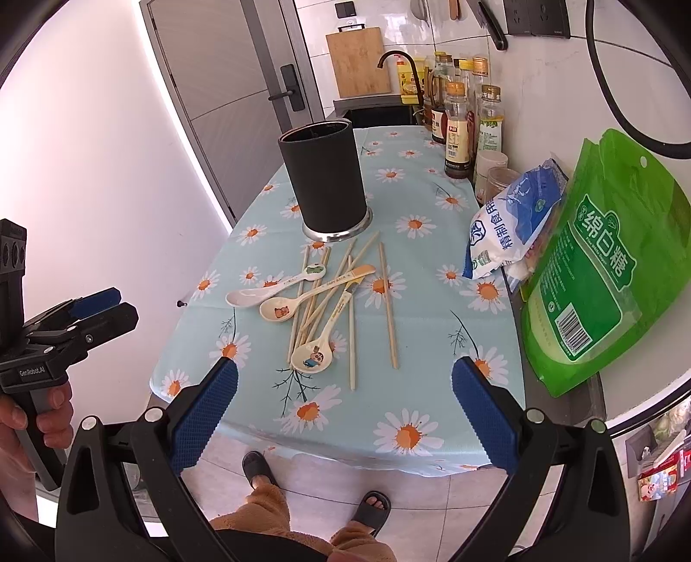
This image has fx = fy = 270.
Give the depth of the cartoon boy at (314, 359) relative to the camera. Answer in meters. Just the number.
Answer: 0.284
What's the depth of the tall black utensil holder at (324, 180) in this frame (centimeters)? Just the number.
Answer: 34.0
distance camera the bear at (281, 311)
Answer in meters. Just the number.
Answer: 0.338
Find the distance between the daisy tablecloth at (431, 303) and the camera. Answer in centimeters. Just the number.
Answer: 30.4
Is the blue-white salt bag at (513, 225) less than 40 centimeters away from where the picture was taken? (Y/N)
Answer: Y
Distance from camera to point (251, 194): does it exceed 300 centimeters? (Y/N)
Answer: N
